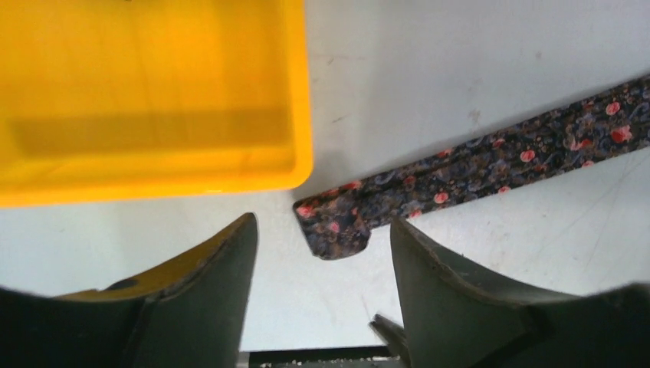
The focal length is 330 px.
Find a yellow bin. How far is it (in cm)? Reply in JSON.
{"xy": [154, 87], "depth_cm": 25.5}
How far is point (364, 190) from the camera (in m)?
0.30
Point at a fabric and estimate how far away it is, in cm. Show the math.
Position in the image: (594, 129)
Opposite edges: (470, 140), (490, 194)
Apparent size = √((490 - 470)² + (194 - 140)²) = 58 px
Physical size ≈ 5.6 cm
Depth = focal length × physical size / apparent size = 330 × 5.6 / 58 = 31.9 cm
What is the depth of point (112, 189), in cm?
21.9
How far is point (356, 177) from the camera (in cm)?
30.2
